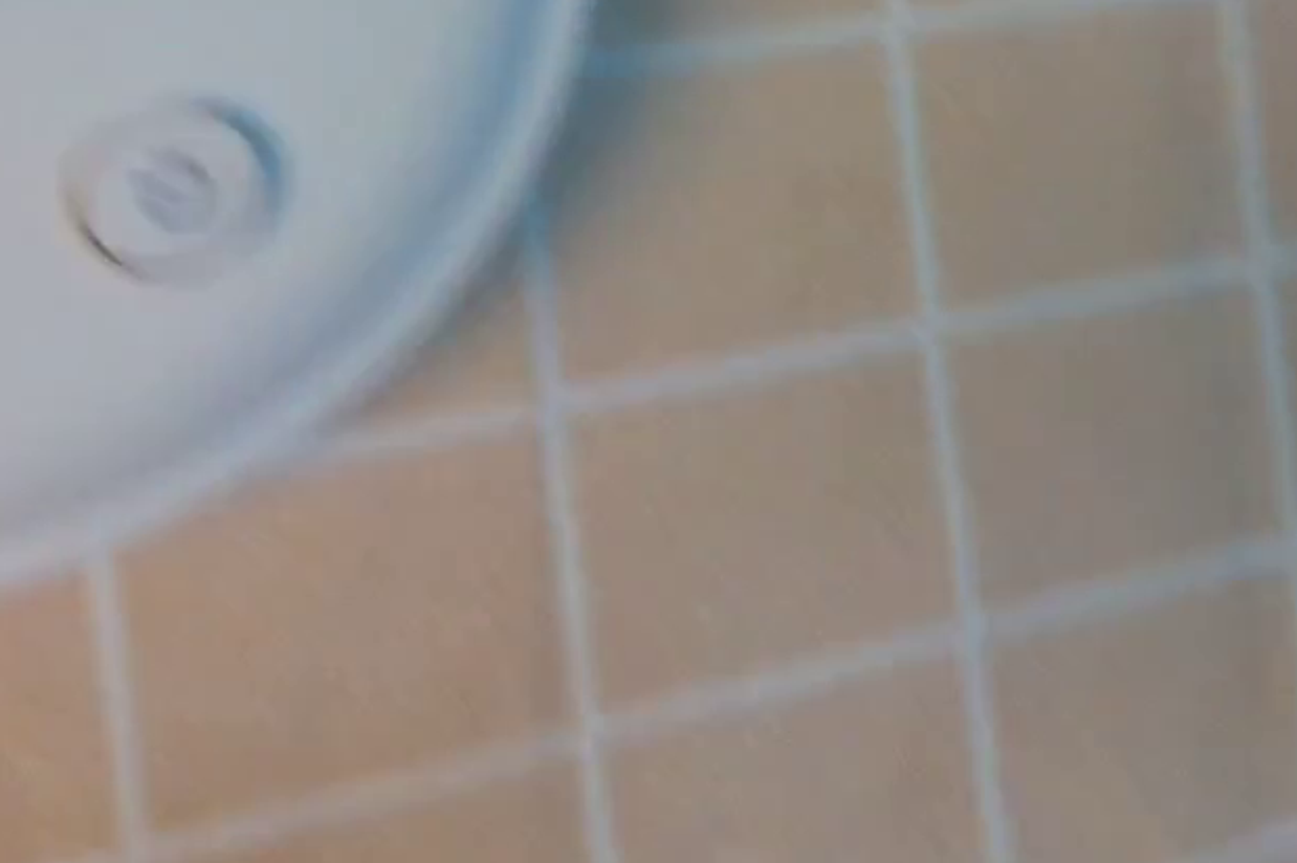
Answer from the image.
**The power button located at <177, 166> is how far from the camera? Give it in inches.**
6 inches.

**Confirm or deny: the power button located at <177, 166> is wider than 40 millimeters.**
No.

